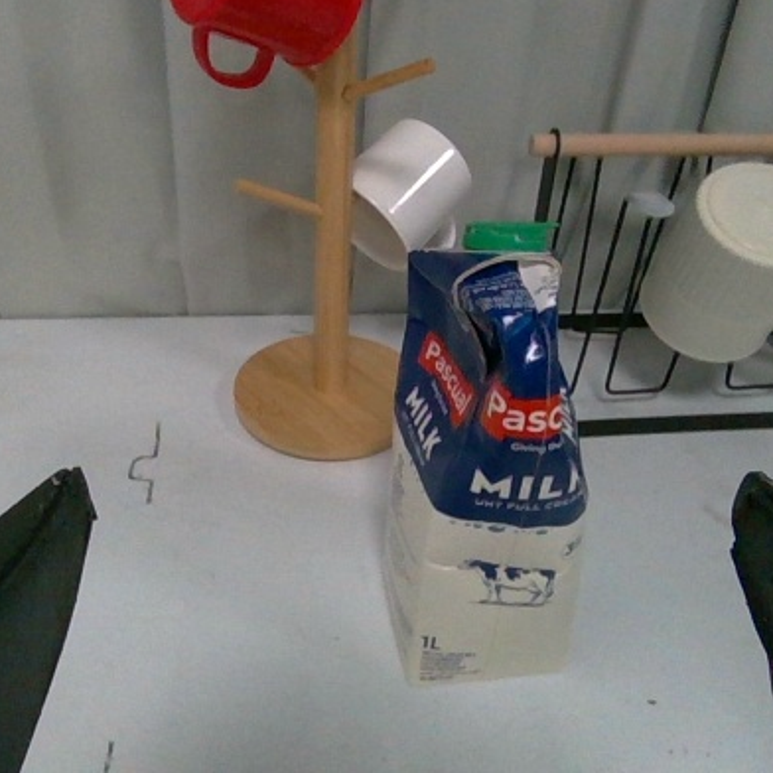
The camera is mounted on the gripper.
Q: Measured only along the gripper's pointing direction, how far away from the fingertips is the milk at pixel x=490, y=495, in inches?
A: 5.3
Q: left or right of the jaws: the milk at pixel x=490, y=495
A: right
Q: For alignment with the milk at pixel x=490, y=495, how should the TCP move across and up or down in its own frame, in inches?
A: right by 2.0, down by 5.1
